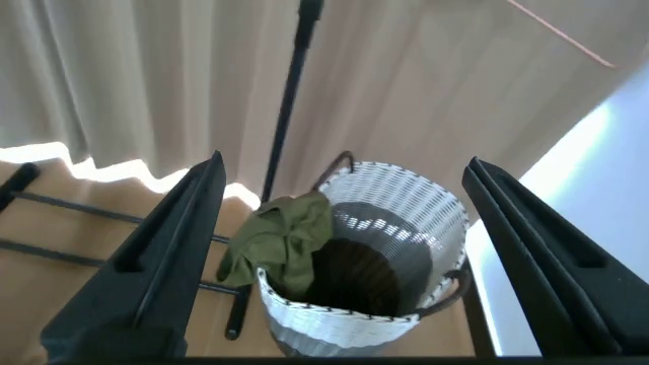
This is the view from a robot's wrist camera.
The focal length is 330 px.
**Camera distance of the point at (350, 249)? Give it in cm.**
98.1 cm.

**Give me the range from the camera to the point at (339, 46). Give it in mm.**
816 mm.

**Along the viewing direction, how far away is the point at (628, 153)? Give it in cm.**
73.2 cm.

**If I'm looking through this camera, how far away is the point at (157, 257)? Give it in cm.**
10.6 cm.

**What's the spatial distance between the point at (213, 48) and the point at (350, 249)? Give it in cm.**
66.0 cm.

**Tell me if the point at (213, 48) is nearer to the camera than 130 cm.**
Yes.

